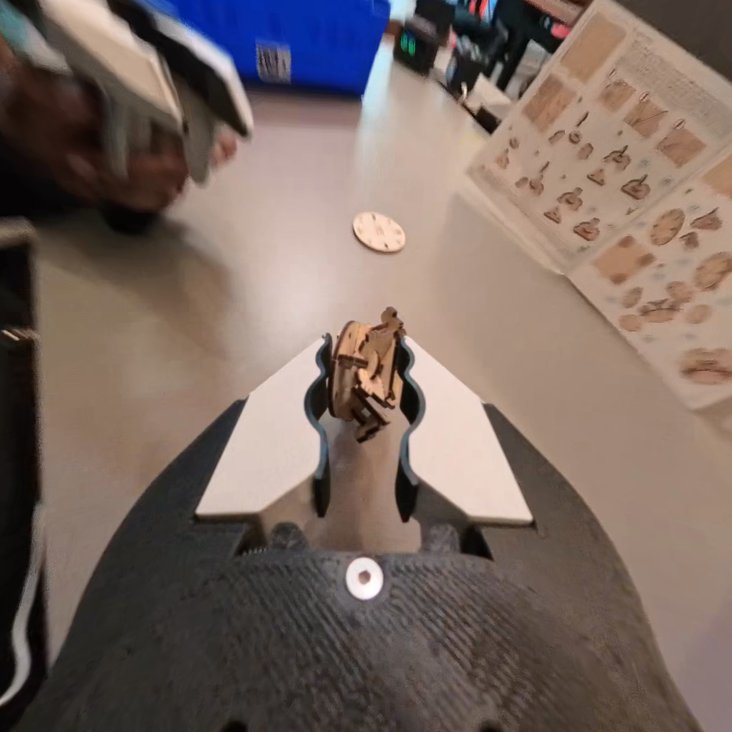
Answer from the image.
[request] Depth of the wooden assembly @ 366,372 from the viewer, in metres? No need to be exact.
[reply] ~0.13m
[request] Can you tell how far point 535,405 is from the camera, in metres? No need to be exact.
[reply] ~0.25m
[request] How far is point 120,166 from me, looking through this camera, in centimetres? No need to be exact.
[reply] ~14cm
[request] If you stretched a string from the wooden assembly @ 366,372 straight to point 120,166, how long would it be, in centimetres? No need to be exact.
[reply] ~15cm
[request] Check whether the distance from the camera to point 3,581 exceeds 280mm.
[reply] No
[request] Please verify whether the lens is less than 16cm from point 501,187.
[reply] No
